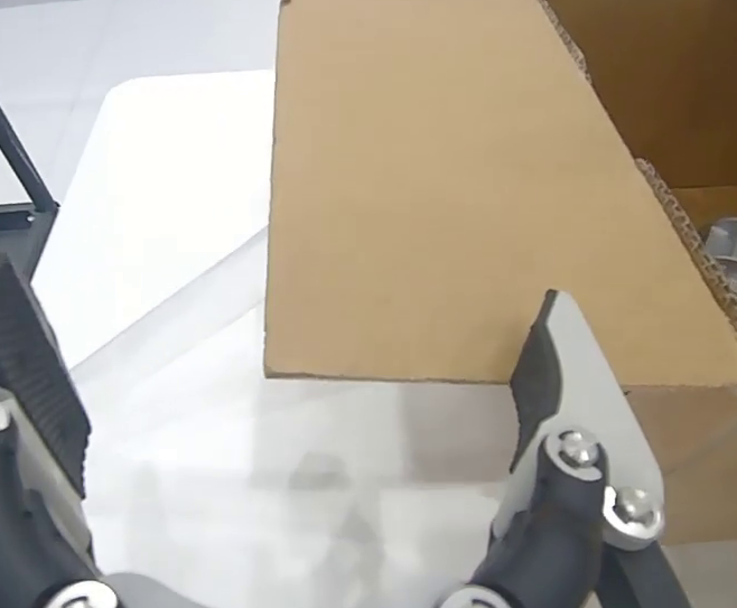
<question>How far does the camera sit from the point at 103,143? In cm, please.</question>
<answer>42.8 cm</answer>
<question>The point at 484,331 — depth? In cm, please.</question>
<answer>13.6 cm</answer>
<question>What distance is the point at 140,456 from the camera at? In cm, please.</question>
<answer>28.1 cm</answer>
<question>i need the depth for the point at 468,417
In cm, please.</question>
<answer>30.7 cm</answer>
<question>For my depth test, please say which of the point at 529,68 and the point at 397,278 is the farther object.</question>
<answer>the point at 529,68</answer>
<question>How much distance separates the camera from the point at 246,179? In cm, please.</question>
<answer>40.7 cm</answer>
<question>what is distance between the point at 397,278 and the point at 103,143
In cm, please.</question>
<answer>38.9 cm</answer>
